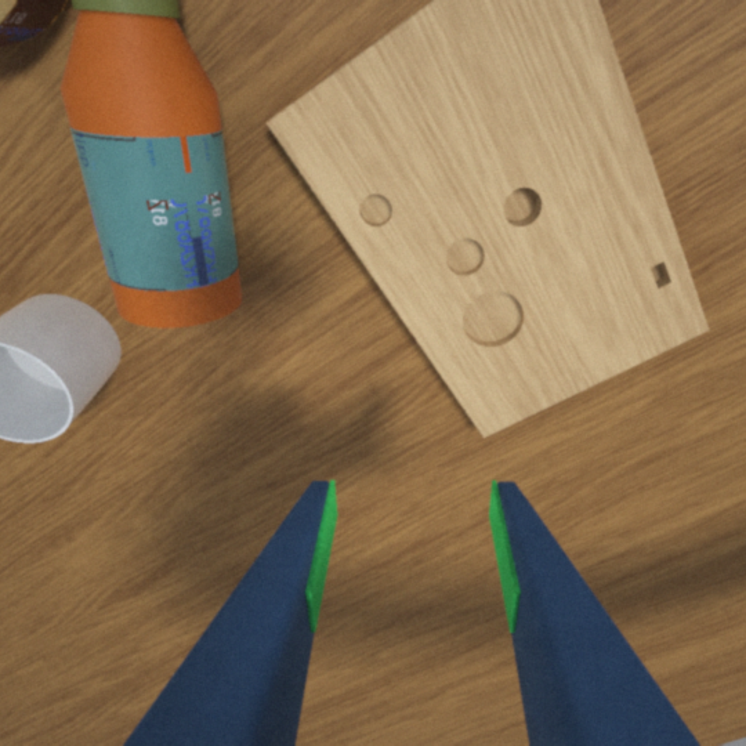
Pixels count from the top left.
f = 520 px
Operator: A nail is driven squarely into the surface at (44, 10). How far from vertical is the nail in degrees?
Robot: 90
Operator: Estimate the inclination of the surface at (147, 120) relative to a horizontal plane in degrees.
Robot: 22
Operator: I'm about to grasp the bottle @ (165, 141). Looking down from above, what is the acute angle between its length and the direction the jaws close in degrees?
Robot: 87
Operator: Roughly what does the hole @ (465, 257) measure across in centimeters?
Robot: 1.6
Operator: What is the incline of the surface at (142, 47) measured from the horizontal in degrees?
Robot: 39
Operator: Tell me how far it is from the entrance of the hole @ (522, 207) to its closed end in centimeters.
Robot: 0.9
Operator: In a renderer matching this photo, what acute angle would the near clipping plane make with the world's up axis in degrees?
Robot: 58
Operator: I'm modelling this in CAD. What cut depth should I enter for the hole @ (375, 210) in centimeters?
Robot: 0.5
